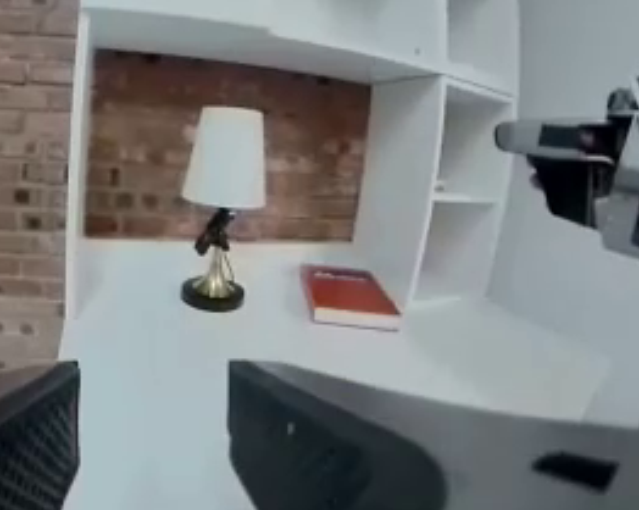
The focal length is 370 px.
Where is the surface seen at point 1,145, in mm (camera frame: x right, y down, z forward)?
(-693, -229, 583)

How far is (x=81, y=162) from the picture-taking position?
0.51 metres

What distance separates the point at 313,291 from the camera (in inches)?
31.99

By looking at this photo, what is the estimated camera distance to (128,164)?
0.76 m

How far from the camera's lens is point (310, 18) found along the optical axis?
0.82 m

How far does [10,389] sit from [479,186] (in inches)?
43.81

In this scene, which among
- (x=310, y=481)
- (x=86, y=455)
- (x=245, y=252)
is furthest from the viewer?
(x=245, y=252)

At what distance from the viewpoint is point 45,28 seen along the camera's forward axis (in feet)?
1.81

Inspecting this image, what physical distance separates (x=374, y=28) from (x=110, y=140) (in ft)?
2.39

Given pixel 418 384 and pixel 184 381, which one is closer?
pixel 184 381

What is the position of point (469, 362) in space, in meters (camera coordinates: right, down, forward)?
(0.276, 0.194, 0.713)

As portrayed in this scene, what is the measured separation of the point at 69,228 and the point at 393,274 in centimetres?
72.2

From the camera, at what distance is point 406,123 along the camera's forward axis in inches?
34.45

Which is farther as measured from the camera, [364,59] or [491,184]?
[491,184]

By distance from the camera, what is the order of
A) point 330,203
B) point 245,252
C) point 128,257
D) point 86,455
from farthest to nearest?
1. point 330,203
2. point 245,252
3. point 128,257
4. point 86,455

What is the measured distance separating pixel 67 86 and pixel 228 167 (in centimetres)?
44.8

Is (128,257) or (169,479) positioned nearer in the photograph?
(169,479)

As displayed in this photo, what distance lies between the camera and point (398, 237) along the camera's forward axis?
3.022 feet

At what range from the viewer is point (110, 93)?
0.68m

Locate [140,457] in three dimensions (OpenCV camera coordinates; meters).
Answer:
(-0.168, 0.224, 0.346)

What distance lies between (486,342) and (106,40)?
0.98 m

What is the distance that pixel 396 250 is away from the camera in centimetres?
93.1

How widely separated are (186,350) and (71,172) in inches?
13.15
